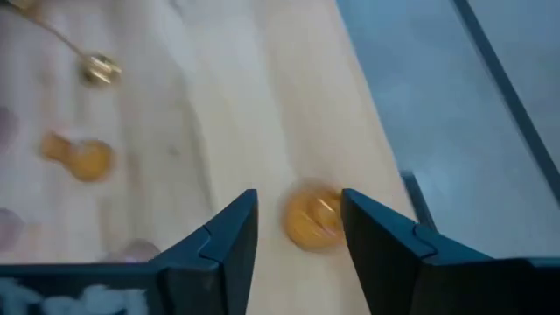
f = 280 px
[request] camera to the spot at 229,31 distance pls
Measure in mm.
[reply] 347 millimeters
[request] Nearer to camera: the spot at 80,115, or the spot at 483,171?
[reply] the spot at 80,115
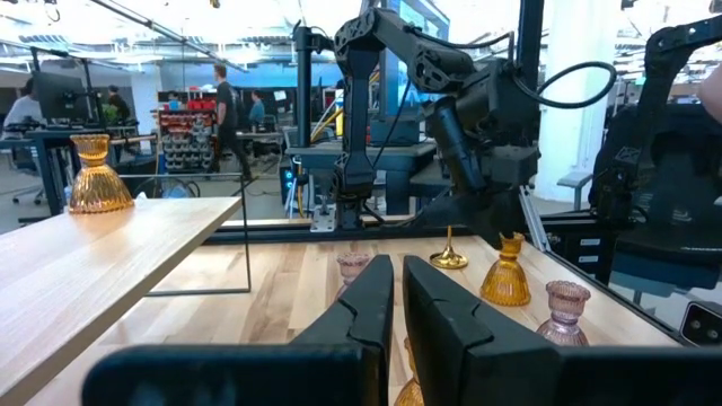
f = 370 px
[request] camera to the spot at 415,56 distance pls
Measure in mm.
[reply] 468 millimeters
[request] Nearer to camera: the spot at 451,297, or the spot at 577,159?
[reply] the spot at 451,297
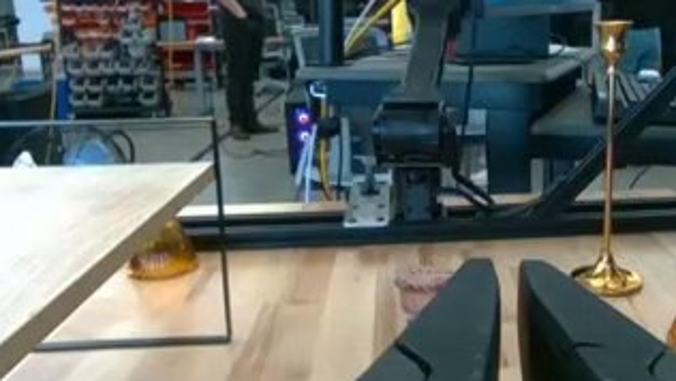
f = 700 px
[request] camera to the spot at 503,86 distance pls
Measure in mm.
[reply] 1057 millimeters
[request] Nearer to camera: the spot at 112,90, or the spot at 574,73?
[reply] the spot at 574,73
